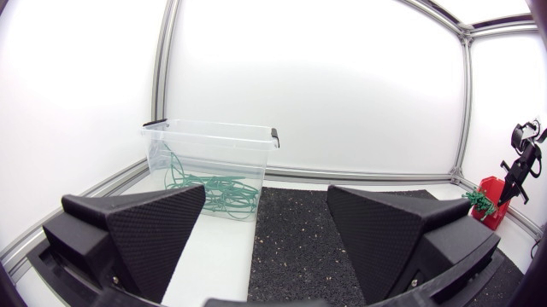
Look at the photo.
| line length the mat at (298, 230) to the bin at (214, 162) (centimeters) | 20.4 |
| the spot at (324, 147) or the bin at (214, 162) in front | bin at (214, 162) |
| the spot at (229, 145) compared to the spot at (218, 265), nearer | spot at (218, 265) |
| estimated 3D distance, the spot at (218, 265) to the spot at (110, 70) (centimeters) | 48.3 |
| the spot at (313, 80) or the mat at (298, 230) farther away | spot at (313, 80) |
